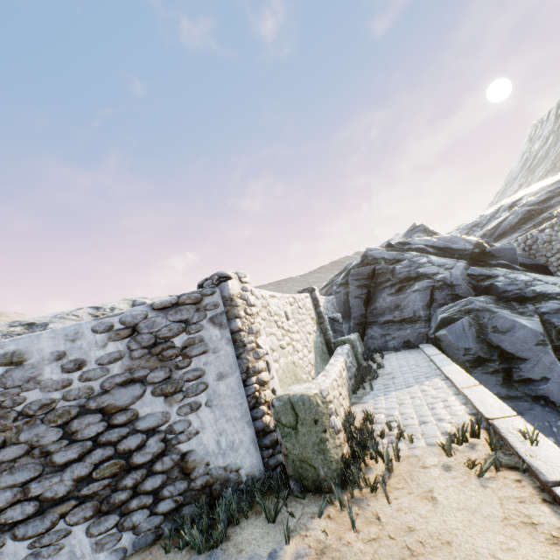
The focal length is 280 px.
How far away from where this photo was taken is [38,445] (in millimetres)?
3416

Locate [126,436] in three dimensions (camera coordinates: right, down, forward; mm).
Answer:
(-2011, 2045, 3666)

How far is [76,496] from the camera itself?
3.39 meters

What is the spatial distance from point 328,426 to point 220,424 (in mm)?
1518

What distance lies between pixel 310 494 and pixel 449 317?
26.6 feet

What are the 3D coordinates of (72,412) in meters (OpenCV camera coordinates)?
(-2.66, 1.69, 3.58)

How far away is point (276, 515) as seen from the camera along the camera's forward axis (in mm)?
3180

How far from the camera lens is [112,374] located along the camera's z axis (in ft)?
12.4

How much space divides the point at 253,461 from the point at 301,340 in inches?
143

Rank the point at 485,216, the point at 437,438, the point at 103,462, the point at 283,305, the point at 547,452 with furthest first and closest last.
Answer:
the point at 485,216 → the point at 283,305 → the point at 437,438 → the point at 103,462 → the point at 547,452

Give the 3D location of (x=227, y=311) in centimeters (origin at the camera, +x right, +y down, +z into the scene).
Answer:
(-80, 48, 432)

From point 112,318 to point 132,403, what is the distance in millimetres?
1194

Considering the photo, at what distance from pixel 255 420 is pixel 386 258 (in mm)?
10798

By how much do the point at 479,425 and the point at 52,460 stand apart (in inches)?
213

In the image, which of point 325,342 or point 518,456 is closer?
point 518,456

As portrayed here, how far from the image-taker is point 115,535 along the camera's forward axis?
3.39 m

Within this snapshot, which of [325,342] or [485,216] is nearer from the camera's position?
[325,342]

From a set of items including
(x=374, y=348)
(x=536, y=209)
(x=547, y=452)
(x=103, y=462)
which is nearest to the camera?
(x=547, y=452)

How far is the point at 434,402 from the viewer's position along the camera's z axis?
17.1 feet

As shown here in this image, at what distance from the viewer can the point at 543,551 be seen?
6.74 ft

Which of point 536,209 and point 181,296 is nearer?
point 181,296

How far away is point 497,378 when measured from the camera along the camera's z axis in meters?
8.07

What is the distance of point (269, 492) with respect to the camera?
3.84 m
